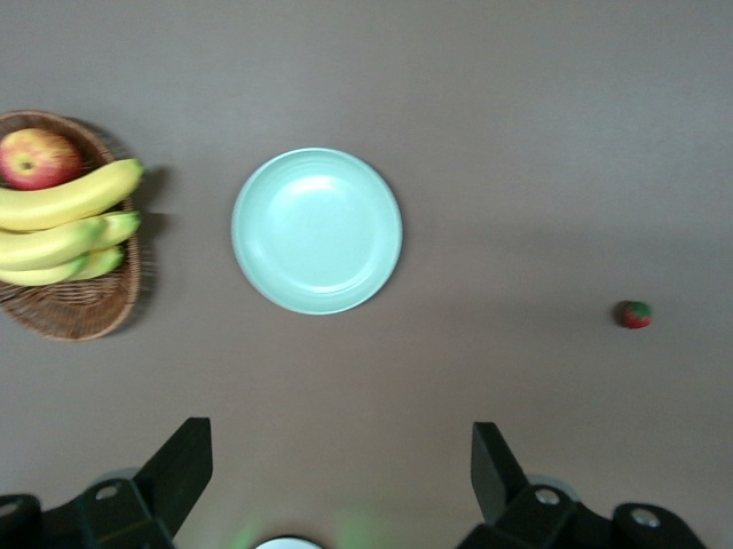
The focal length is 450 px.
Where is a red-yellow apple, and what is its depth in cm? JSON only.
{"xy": [39, 159], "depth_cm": 47.2}
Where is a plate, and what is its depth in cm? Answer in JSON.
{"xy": [316, 222], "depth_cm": 54.3}
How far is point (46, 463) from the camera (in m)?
0.653
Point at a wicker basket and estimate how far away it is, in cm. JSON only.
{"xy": [64, 311], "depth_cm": 57.7}
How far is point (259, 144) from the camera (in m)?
0.527
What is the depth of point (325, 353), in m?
0.590
